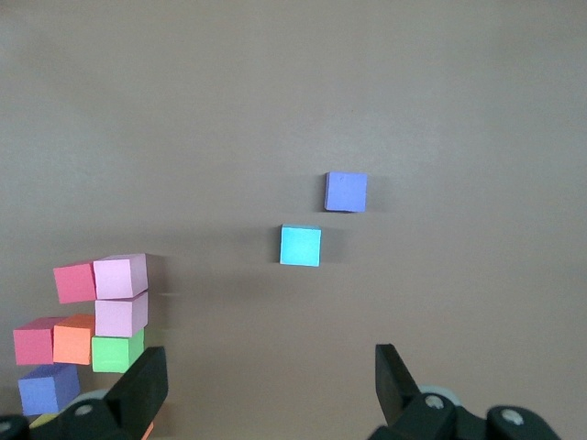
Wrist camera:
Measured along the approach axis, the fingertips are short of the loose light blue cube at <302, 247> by 15 in.
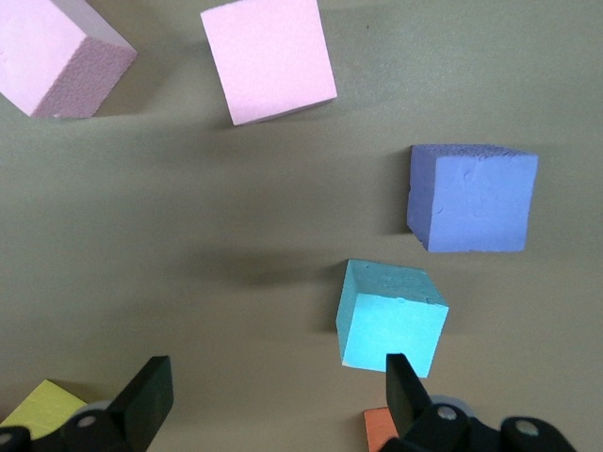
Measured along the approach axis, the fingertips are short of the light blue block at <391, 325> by 3 in.
